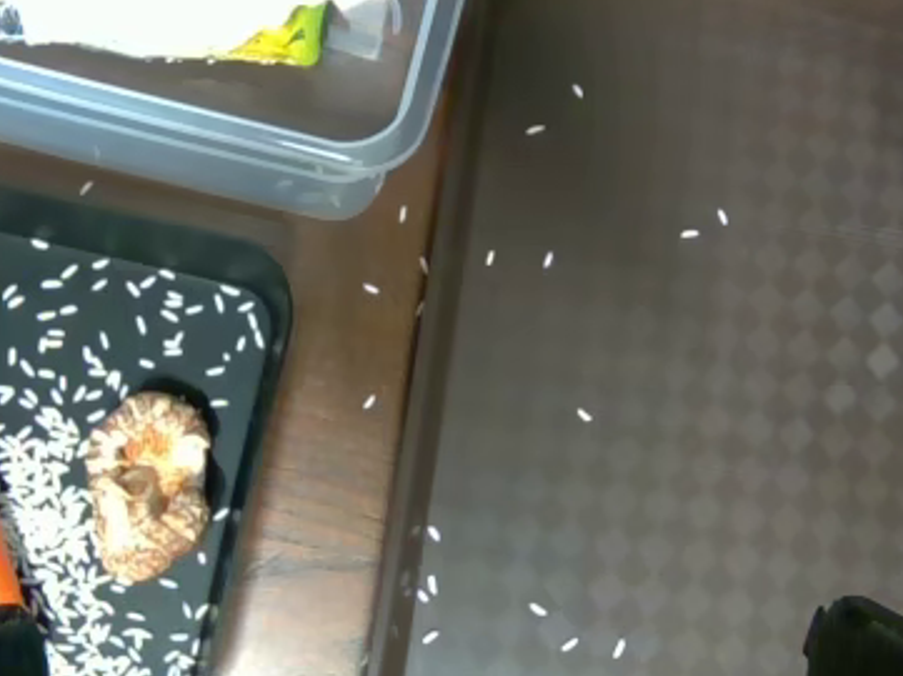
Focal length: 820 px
Need the farther of the small brown wrinkled food chunk at (x=148, y=441) and the shallow black tray at (x=791, y=354) from the camera.
[A] the small brown wrinkled food chunk
[B] the shallow black tray
B
Looking at the picture, what's the actual width of the small brown wrinkled food chunk at (x=148, y=441)?
[A] 3.6 centimetres
[B] 2.4 centimetres
[C] 5.5 centimetres
[D] 1.6 centimetres
A
Before I go further, how long is the small brown wrinkled food chunk at (x=148, y=441)?
[A] 3.2 centimetres
[B] 6.2 centimetres
[C] 1.6 centimetres
[D] 12.3 centimetres
B
